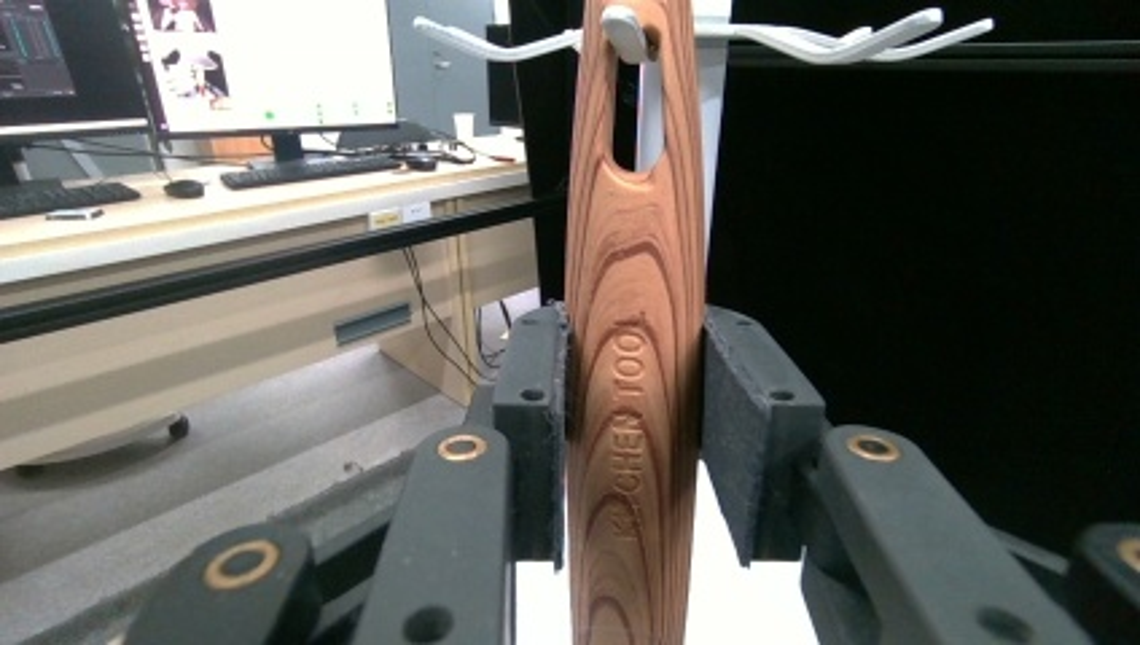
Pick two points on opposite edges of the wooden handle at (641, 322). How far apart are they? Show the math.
Real size: about 2.2 cm
Endpoints: (571, 322), (700, 322)
Size in pixels = 700 - 571 = 129 px
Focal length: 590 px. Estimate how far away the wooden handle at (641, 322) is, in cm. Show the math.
Depth = focal length * real size / size in pixels = 590 * 2.2 / 129 = 10.1 cm
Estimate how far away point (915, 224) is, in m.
0.90
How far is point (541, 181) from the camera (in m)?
1.42
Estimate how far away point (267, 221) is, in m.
1.23
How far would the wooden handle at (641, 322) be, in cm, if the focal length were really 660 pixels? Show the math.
Depth = focal length * real size / size in pixels = 660 * 2.2 / 129 = 11.3 cm
